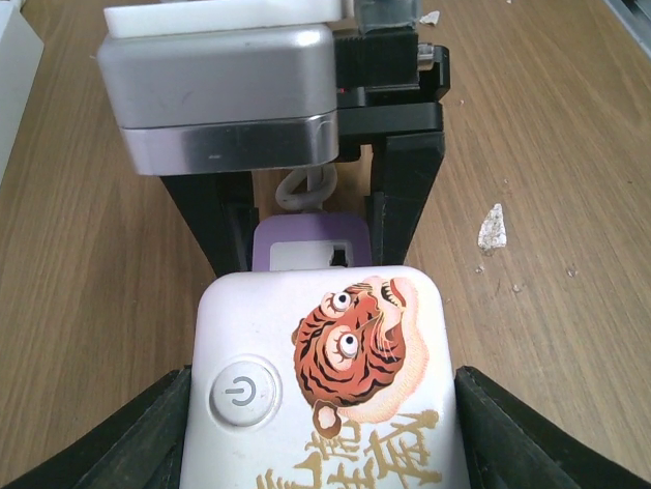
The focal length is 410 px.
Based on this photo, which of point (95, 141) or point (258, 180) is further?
point (95, 141)

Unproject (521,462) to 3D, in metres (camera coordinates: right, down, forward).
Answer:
(0.031, 0.035, 0.064)

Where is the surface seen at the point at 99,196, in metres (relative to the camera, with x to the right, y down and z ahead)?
(-0.127, -0.027, 0.227)

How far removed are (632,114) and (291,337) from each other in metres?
0.26

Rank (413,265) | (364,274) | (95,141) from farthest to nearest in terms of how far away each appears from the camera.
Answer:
1. (95,141)
2. (413,265)
3. (364,274)

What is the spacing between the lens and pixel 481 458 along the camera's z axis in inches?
3.14

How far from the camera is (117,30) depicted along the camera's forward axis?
77mm

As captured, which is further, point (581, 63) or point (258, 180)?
point (581, 63)

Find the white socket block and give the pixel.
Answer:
[324, 350]

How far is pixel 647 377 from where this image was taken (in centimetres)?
16.5

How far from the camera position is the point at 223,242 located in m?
0.14

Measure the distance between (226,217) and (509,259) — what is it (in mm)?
136

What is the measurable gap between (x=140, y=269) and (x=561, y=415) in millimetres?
200

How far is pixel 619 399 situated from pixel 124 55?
0.668 ft

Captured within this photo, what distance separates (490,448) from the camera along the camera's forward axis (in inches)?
3.01

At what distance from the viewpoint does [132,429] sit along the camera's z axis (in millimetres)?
66

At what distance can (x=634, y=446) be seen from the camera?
15.4cm

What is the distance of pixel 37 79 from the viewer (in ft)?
0.92
